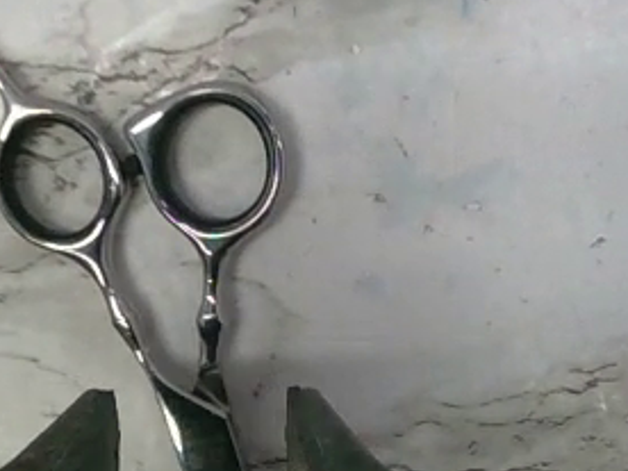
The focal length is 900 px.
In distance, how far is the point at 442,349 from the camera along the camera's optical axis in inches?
6.27

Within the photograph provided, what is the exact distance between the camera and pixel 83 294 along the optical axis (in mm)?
167

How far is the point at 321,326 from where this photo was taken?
0.530 ft

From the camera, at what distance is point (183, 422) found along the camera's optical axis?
167mm

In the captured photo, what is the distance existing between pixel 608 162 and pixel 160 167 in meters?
0.076

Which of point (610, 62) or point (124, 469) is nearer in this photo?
point (610, 62)

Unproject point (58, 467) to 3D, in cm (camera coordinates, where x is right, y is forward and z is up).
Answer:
(-3.0, 10.1, -2.7)

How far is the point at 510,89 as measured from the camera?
0.152m

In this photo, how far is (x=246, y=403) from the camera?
16.5cm

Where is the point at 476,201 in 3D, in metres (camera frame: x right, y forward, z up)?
(0.027, 0.155, 0.006)

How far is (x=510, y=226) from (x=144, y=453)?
80 millimetres

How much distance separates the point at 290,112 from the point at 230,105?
11 mm

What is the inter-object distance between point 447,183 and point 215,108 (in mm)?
42

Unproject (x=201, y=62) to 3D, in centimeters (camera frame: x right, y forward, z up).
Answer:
(-2.0, 15.8, 3.0)

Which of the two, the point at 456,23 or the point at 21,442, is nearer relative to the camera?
the point at 456,23

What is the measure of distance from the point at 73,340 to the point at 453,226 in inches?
2.92

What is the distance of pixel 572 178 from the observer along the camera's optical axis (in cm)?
15.3

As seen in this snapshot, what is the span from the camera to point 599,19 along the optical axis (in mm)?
149

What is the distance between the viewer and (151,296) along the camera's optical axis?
16.5 cm
